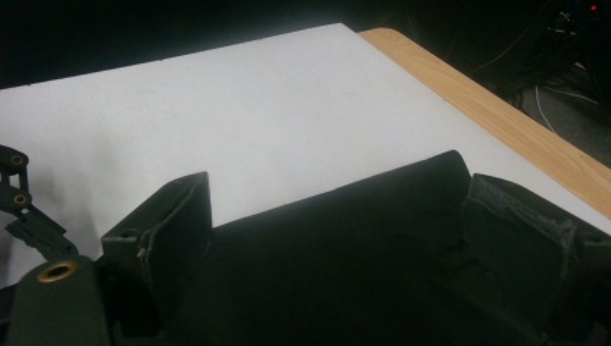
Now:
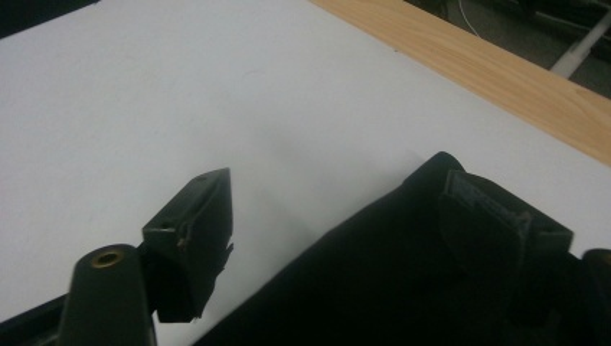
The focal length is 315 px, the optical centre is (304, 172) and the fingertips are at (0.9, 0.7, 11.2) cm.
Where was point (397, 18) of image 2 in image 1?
[453, 84]
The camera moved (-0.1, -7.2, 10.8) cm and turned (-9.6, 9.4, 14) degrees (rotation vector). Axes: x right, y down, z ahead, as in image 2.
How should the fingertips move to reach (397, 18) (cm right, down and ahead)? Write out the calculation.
Same point in image 1: (453, 84)
Lens distortion: small
Without the rotation = (453, 84) rotated by (9.6, -9.4, -14) degrees = (370, 2)
Shift in x = 370 - 397 = -27 px
Pixels from centre = 370 - 304 = 66 px
Depth = (focal length * move right - pixels from centre * move ahead) / shift = (315 * (-0.1) - 66 * 10.8) / (-27) = (-31.5 - 712.8) / (-27) = -744.3 / (-27) = 27.6 cm
Right of the camera ~ 8.1 cm
Down from the camera ~ -13.7 cm
Offset = (right, down, depth) - fingertips = (8.1, -13.7, 27.6) - (0.9, 0.7, 11.2) = (7.2, -14.4, 16.4) cm
Would closing now pinch that exact spot? no
